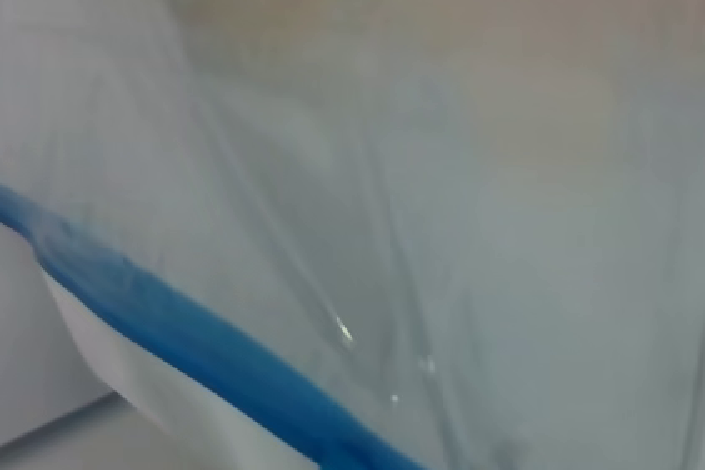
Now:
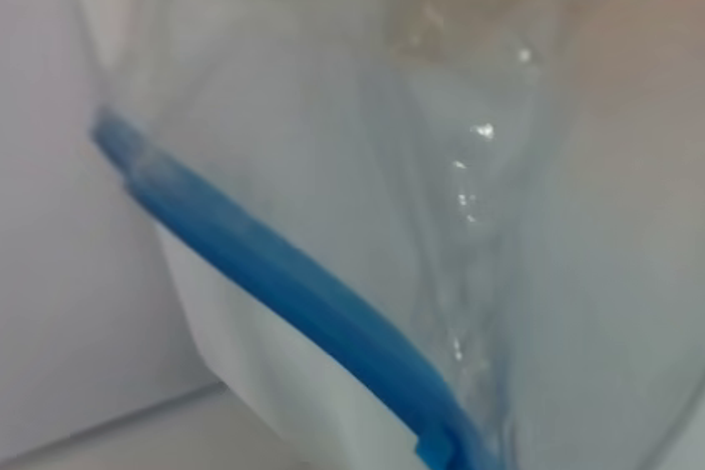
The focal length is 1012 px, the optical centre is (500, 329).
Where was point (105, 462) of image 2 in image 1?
out of view
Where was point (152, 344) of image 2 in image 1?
[37, 358]
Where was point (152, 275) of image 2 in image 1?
[26, 287]
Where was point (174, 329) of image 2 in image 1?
[58, 340]
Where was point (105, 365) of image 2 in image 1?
out of view
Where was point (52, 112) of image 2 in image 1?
out of view
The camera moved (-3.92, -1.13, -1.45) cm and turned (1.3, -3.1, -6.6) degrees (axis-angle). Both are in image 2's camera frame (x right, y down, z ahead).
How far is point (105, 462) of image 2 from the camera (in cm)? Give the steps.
Same point in image 1: out of view, so can't triangulate
Depth by eye: about 131.7 cm
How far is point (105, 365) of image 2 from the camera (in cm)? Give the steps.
Same point in image 1: out of view, so can't triangulate
Depth by eye: about 88.8 cm
